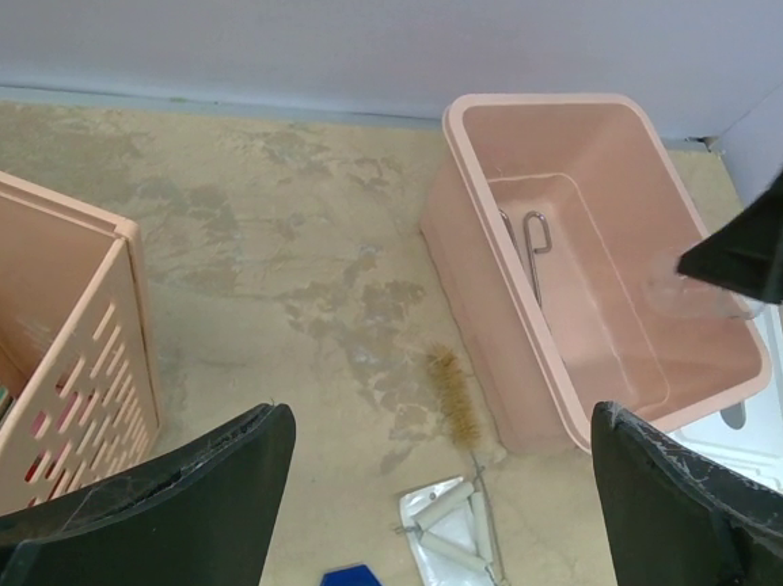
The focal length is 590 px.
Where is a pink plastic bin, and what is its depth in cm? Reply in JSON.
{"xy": [559, 156], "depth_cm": 58.3}
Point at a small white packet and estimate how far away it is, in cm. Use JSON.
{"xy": [455, 583], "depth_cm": 44.6}
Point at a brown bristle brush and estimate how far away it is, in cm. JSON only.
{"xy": [447, 373], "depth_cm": 51.7}
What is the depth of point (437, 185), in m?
0.501
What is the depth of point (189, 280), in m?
0.454
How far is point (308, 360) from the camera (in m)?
0.470
